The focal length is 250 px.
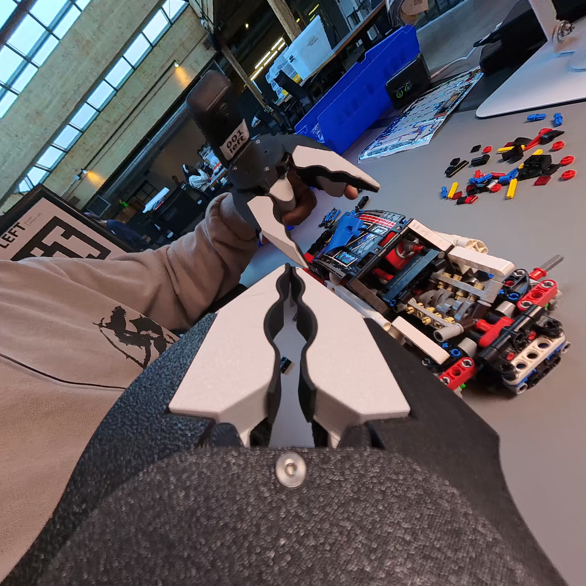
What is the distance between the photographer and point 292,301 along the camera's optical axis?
0.371m

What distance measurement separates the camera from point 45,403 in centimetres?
24.9

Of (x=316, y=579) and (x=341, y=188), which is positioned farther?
(x=341, y=188)

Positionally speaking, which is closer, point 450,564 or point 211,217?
point 450,564

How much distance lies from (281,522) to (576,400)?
17.2cm

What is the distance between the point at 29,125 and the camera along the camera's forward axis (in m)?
3.798

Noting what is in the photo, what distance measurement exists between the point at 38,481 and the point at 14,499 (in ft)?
0.052

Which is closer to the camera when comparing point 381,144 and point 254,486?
point 254,486

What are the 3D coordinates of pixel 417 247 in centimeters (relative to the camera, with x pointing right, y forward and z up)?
(9.5, 19.5, 3.5)

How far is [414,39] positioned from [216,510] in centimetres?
82.9

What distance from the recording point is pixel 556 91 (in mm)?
268

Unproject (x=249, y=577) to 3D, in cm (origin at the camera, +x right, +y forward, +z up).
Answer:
(-0.6, 3.8, -4.2)

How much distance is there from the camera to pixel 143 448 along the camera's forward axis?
5.7 centimetres

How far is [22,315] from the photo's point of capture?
291 millimetres

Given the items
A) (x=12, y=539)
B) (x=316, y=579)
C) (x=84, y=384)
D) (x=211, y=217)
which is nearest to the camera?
(x=316, y=579)

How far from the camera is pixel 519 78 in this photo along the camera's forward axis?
1.063 feet

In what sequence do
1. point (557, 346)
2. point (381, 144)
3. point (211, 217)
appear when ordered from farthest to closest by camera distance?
point (381, 144) → point (211, 217) → point (557, 346)

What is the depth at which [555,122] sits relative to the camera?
0.799 ft

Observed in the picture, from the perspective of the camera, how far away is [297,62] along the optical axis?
11.837 feet

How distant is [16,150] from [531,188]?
20.019 feet

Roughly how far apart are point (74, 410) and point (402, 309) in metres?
0.331

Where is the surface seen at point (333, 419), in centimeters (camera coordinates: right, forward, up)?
(1.1, 7.1, -3.5)

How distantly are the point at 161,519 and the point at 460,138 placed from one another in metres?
0.459
